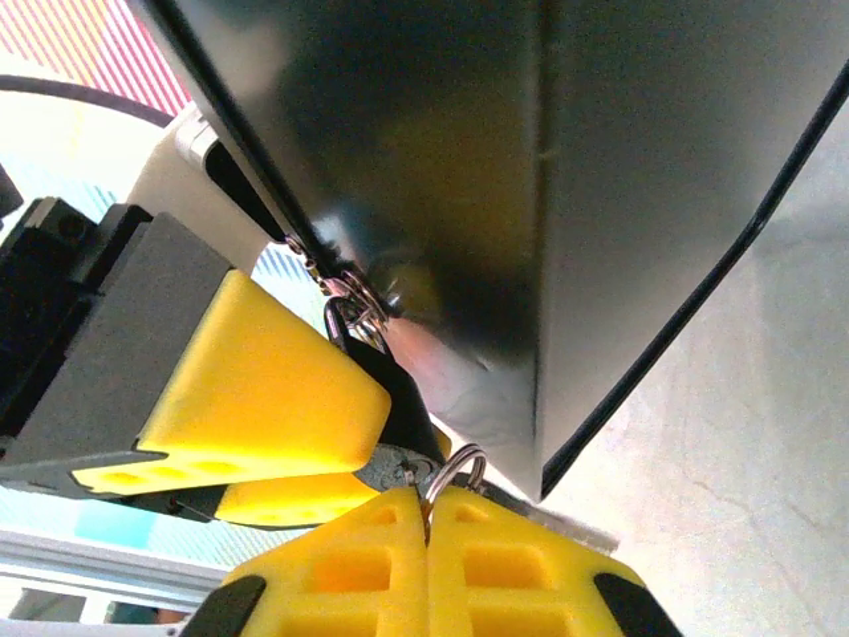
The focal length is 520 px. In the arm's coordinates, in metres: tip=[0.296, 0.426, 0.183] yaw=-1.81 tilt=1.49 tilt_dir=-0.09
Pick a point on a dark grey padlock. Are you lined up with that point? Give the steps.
Dark grey padlock: at (401, 396)
Spot straight below the gripper: (426, 517)
Error right in the image ≈ 0.005 m, after correcting for the viewing angle (in raw pixels, the point is left of the landing spot)
Error up in the image ≈ 0.023 m
Image right, in the arm's axes = (cos(yaw), sin(yaw)) = (cos(-1.81), sin(-1.81)) = (-0.237, -0.972)
Image up, in the arm's axes = (-sin(yaw), cos(yaw)) = (0.972, -0.237)
Move = error right × image right + error up × image up = 0.005 × (-0.237, -0.972) + 0.023 × (0.972, -0.237) = (0.021, -0.010) m
Target = tip + move = (0.296, 0.426) + (0.021, -0.010) = (0.317, 0.416) m
Length of the move = √(0.021² + (-0.010)²) = 0.023 m
Lined up (within 0.02 m)? 0.023 ≥ 0.02, so no
